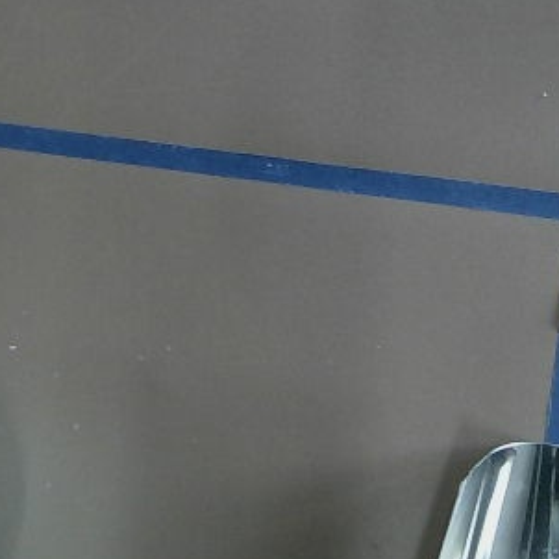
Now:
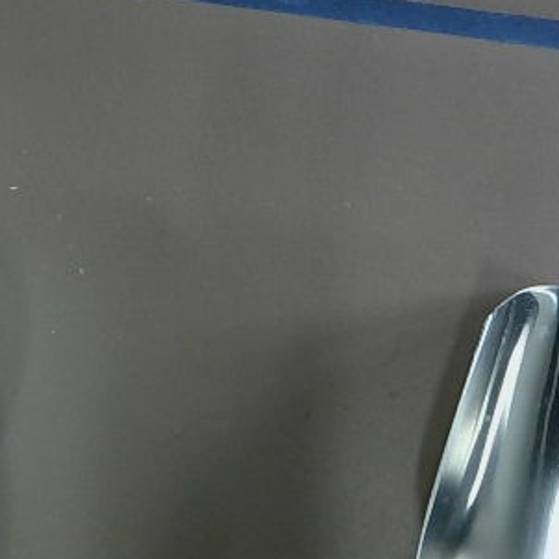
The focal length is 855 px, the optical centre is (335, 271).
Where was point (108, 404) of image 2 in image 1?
[101, 555]
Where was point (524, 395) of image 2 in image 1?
[502, 547]
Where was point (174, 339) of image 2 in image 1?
[165, 492]
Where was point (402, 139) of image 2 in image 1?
[381, 301]
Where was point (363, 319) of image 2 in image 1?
[346, 473]
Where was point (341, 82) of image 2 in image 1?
[322, 247]
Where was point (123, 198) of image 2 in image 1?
[116, 357]
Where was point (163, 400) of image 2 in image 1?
[154, 552]
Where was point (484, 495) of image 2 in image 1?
out of view
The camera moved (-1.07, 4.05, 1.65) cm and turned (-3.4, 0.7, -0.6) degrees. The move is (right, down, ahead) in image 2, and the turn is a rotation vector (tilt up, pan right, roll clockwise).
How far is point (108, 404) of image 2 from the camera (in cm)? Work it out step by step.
Match in image 1: (101, 555)
Lens distortion: small
Corrected for the turn = (101, 555) rotated by (3.4, -0.7, 0.6) degrees = (91, 498)
Shift in y = 498 - 404 = 94 px
Pixels from centre = 498 - 271 = 227 px
Depth = (focal length * move down - pixels from centre * move ahead) / shift = (855 * 4.05 - 227 * 1.65) / 94 = (3462.75 - 374.55) / 94 = 3088.2 / 94 = 32.9 cm
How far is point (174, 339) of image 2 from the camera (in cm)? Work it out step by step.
Match in image 1: (165, 492)
Lens distortion: small
Corrected for the turn = (165, 492) rotated by (3.4, -0.7, 0.6) degrees = (154, 437)
Shift in y = 437 - 339 = 98 px
Pixels from centre = 437 - 271 = 166 px
Depth = (focal length * move down - pixels from centre * move ahead) / shift = (855 * 4.05 - 166 * 1.65) / 98 = (3462.75 - 273.9) / 98 = 3188.85 / 98 = 32.5 cm
